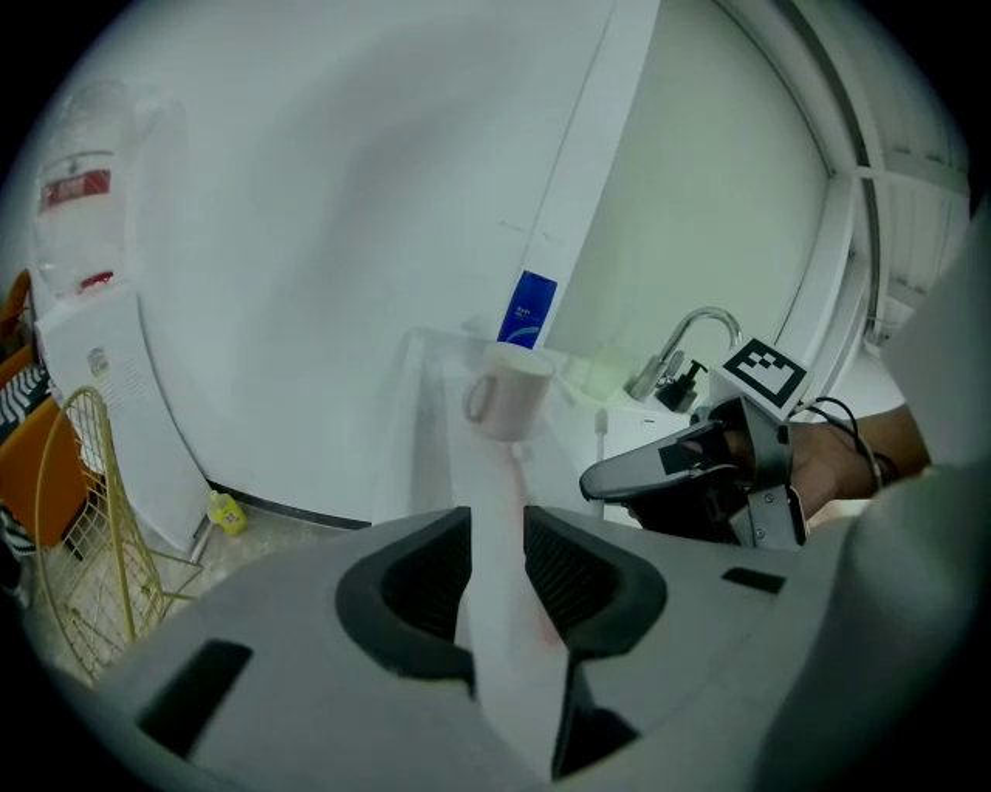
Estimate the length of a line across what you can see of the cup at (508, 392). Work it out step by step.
True size ≈ 7.1 cm
Endpoints: (478, 379), (539, 407)
Size in the image = √((539 - 478)² + (407 - 379)²) = 67 px
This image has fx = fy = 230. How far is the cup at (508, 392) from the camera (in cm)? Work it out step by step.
Distance from the camera = focal length × true size / size in the image = 230 × 7.1 / 67 = 24.4 cm
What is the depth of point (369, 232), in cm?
29.7
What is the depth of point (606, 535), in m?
0.076
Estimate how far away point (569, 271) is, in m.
0.383
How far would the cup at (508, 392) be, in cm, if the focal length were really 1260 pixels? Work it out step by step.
Distance from the camera = focal length × true size / size in the image = 1260 × 7.1 / 67 = 133.5 cm
